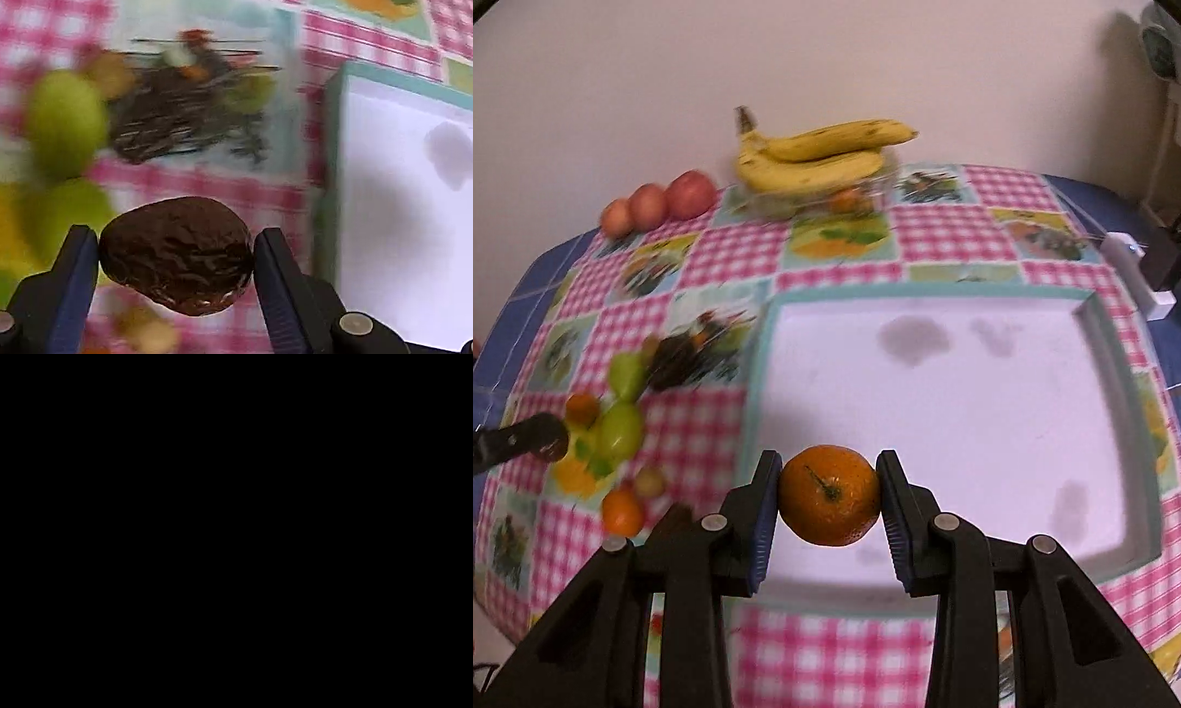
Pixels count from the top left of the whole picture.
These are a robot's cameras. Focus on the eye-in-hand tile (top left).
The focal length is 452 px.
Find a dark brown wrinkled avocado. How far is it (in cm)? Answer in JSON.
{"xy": [178, 266], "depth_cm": 10.5}
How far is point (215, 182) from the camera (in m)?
0.226
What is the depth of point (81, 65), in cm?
23.9
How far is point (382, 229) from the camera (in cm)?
23.0
